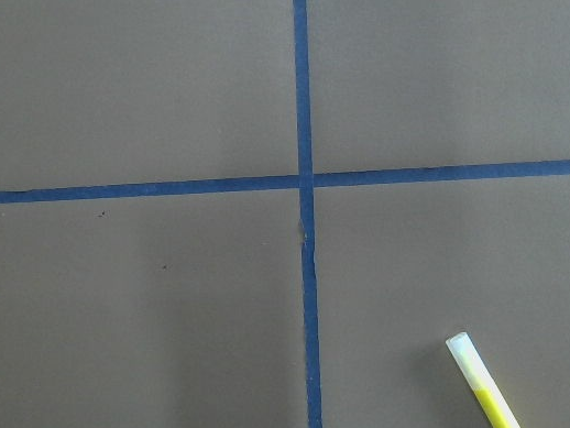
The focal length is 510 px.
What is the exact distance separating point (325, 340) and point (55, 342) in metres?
0.207

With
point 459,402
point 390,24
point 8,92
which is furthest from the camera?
point 8,92

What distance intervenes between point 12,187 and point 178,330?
6.98 inches

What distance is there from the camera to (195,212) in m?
0.384

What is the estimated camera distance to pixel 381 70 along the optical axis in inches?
14.85

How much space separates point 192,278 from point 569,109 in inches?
11.69

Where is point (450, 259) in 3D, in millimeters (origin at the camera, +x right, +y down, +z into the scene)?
(117, 32, 363)

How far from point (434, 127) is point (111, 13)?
10.51 inches

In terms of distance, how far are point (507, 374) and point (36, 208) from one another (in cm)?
37.0

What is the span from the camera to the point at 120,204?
0.391 meters

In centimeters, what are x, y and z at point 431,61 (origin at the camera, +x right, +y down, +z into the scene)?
(10.7, -11.2, 37.4)

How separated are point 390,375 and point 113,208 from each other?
240 millimetres

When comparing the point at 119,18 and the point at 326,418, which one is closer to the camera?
the point at 326,418

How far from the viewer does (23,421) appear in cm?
38.7

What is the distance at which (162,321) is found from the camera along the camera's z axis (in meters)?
0.381

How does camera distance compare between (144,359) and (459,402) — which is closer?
(459,402)

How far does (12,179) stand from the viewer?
402mm

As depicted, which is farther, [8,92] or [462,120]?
[8,92]

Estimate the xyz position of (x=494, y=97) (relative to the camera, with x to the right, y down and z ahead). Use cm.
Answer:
(15.0, -8.4, 36.8)

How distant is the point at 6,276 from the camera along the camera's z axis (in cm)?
39.7

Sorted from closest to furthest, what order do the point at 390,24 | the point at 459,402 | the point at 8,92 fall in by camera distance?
the point at 459,402 < the point at 390,24 < the point at 8,92

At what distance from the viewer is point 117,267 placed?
1.273ft

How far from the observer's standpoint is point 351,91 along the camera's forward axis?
379 mm
